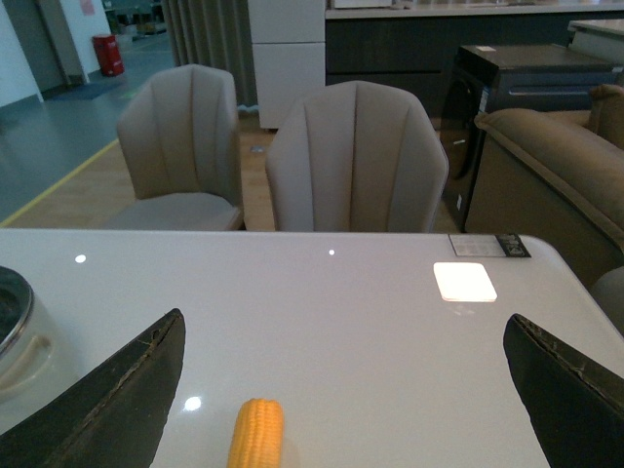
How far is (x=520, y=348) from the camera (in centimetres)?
9.3

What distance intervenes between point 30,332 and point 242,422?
22.5 cm

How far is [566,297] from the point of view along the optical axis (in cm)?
62.4

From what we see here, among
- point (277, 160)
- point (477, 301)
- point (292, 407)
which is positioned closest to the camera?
point (292, 407)

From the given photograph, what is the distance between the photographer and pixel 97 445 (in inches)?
2.58

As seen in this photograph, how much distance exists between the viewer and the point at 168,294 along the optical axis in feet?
2.090

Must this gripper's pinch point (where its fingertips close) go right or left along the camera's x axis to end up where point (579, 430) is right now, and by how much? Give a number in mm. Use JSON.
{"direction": "right", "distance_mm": 45}

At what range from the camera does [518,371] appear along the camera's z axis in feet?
0.316

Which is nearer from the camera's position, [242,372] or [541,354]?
[541,354]

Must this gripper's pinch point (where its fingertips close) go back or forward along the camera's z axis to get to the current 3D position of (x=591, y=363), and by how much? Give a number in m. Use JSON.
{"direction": "back", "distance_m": 0.021}

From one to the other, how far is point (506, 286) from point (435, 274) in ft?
0.383

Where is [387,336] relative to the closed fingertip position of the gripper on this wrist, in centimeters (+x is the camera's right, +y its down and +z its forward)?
(10.0, 11.9, 45.7)

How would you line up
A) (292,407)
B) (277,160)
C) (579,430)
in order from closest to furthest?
1. (579,430)
2. (292,407)
3. (277,160)

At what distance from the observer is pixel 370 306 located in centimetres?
61.2

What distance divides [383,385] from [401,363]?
0.047 metres

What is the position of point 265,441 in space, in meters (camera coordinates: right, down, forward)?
(-0.043, 0.188, 0.359)

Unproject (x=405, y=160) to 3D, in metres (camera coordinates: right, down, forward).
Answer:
(0.237, -0.200, 0.990)

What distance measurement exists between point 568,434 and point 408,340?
493 mm

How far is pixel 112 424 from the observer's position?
6.9 centimetres

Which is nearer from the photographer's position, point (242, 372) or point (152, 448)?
point (152, 448)

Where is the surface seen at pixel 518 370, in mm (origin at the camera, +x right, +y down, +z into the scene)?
(52, 33, 96)

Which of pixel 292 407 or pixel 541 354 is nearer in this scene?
pixel 541 354

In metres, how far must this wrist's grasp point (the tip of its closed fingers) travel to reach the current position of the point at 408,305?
0.539

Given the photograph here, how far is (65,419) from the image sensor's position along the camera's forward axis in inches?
2.51

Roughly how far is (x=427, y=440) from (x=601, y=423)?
1.342ft

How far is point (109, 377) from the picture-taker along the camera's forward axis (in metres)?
0.073

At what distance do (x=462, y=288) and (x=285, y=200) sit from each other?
1.682ft
